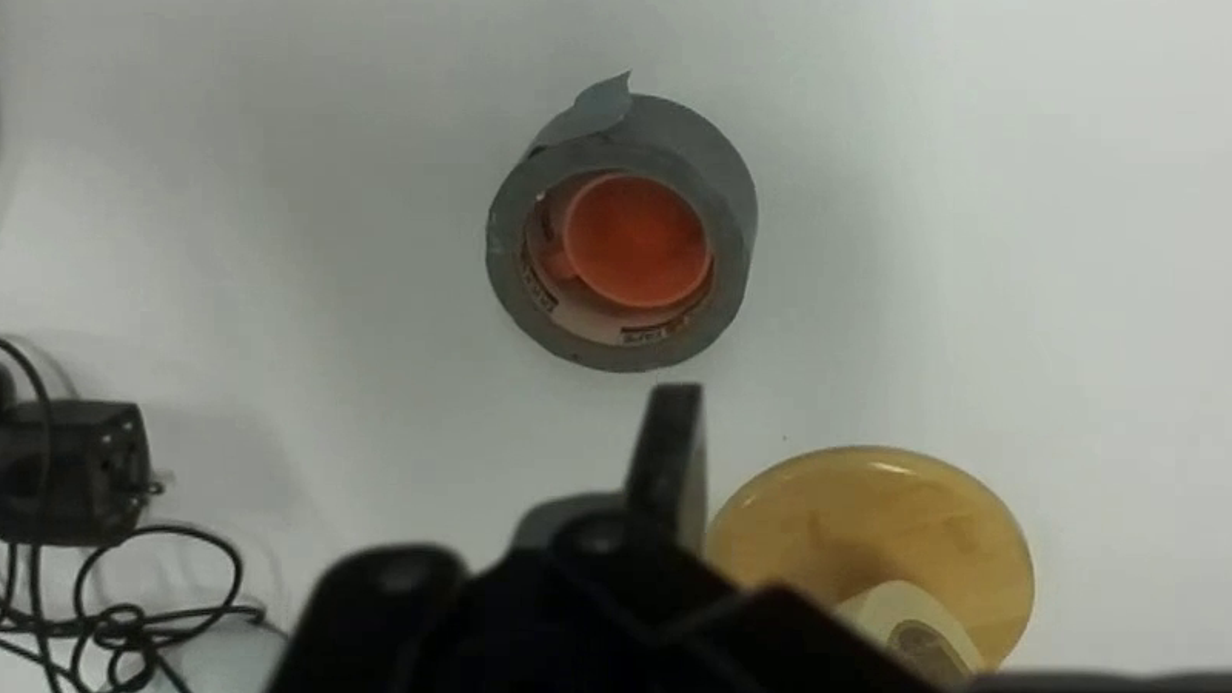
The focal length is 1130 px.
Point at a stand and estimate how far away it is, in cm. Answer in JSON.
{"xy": [912, 498], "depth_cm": 52.2}
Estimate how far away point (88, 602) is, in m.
0.604
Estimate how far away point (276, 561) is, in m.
0.587
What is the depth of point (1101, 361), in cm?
49.8
